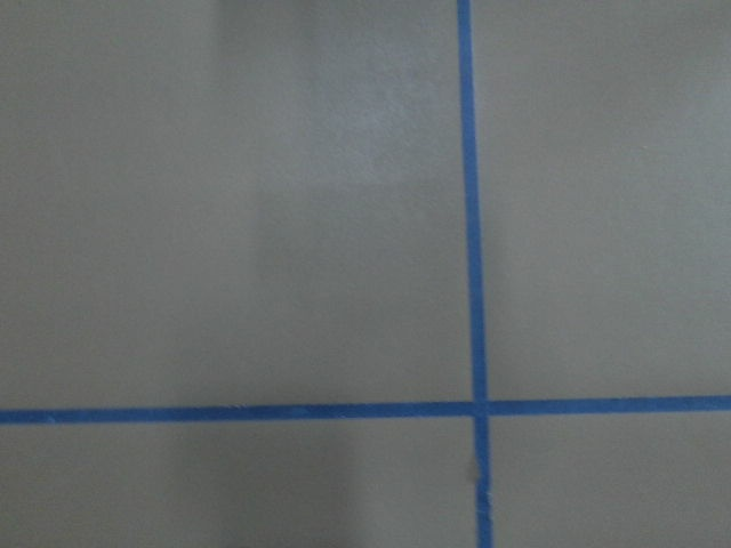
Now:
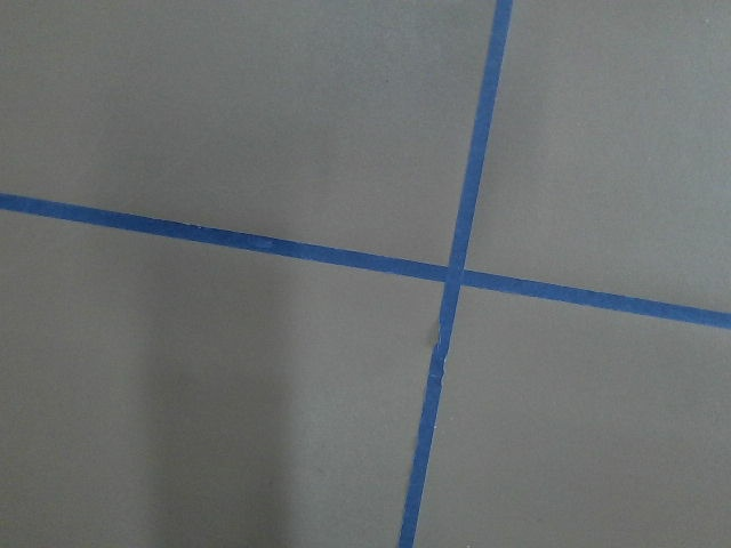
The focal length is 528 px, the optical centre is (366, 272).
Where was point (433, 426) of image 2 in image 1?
out of view
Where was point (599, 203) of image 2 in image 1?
[596, 316]
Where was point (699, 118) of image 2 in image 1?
[664, 224]
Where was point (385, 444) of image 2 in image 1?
out of view
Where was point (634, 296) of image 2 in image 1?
[656, 396]
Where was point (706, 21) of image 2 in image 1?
[643, 145]
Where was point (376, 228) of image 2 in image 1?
[399, 377]
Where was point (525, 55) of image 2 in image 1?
[497, 204]
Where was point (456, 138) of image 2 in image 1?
[453, 284]
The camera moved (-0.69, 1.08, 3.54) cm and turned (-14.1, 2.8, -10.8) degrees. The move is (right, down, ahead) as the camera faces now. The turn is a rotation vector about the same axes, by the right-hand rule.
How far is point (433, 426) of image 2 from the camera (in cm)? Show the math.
In image 1: out of view, so can't triangulate
Depth ~ 34.2 cm
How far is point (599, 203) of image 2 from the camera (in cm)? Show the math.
In image 1: (596, 316)
Lens distortion: small
Without the rotation = (596, 316) rotated by (14.1, -2.8, 10.8) degrees = (566, 226)
Disparity in x = 566 - 599 = -33 px
Pixels from centre = 566 - 366 = 200 px
Depth = (focal length * move right - pixels from centre * move ahead) / disparity = (528 * (-0.69) - 200 * 3.54) / (-33) = (-364.32 - 708) / (-33) = -1072.32 / (-33) = 32.5 cm
